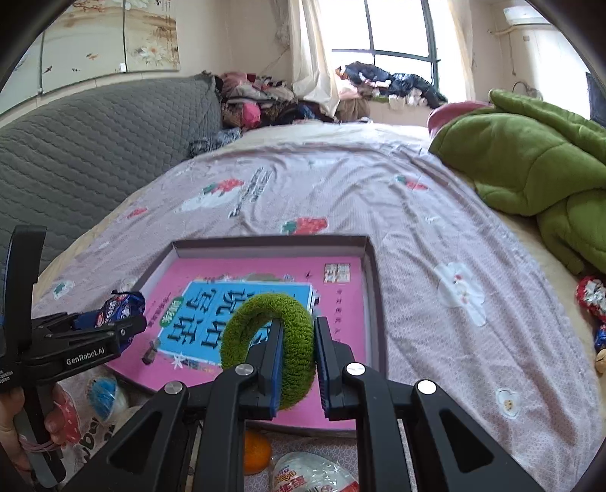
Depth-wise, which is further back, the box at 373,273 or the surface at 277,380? box at 373,273
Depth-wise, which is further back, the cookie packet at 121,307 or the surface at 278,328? cookie packet at 121,307
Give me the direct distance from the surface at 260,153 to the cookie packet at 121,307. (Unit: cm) 72.6
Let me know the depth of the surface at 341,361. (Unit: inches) 3.3
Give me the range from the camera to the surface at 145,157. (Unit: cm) 81.2
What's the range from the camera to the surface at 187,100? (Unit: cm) 104.6
